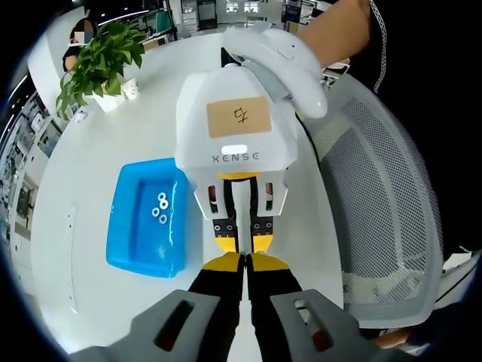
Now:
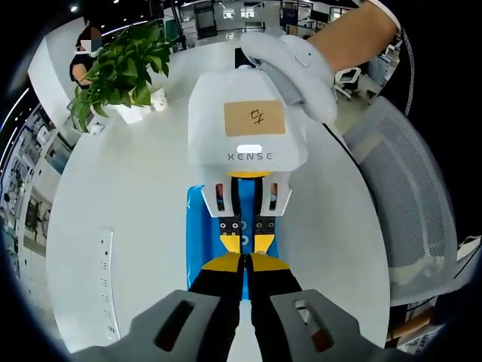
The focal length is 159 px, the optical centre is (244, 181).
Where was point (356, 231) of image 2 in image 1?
[296, 228]
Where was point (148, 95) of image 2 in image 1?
[118, 86]
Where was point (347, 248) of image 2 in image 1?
[279, 247]
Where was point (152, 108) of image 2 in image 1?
[125, 97]
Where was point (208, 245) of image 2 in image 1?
[136, 221]
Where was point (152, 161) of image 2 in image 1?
[113, 145]
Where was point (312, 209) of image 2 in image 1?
[239, 196]
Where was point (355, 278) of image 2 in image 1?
hidden
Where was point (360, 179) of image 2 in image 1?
[313, 168]
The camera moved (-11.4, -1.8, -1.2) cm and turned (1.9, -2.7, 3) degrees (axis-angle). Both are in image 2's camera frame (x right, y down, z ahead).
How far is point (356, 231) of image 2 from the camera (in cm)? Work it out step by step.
Match in image 1: (296, 228)
Lens distortion: too large to triangulate
Depth by eye ≈ 23.0 cm
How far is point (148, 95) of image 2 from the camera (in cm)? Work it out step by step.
Match in image 1: (118, 86)
Lens distortion: too large to triangulate
Depth by eye ≈ 34.5 cm
